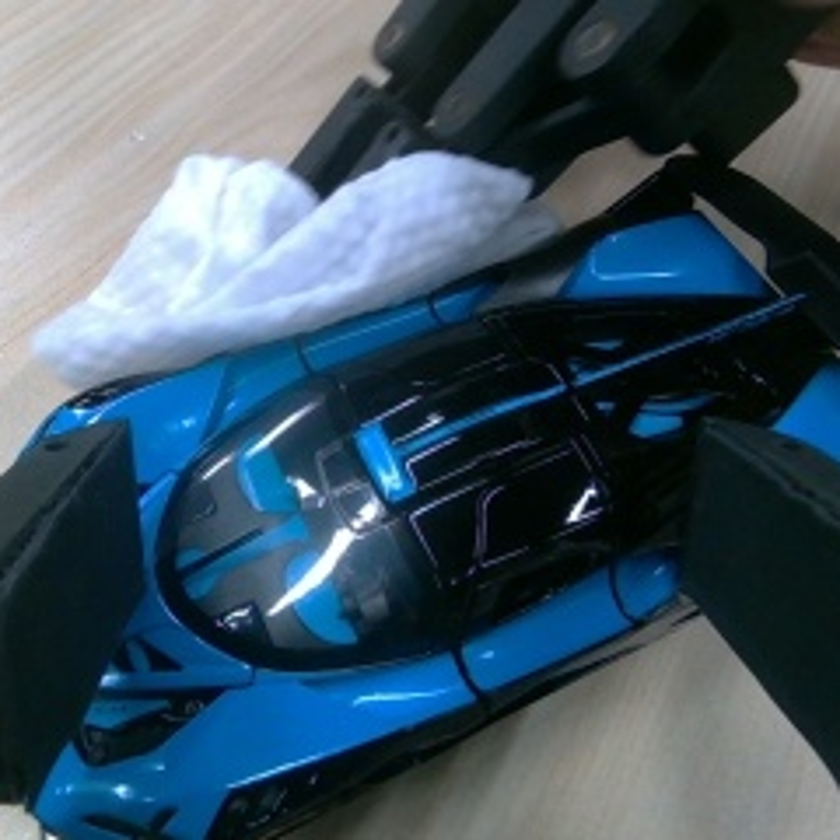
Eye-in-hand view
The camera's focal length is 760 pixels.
**How long would the white wipe at [253, 264] be if I held it up to a ruler? [meters] No need to be exact.**
0.07 m

**Using depth, how far is the white wipe at [253, 264] from the car at [414, 467]? [meters] No need to be exact.**
0.04 m

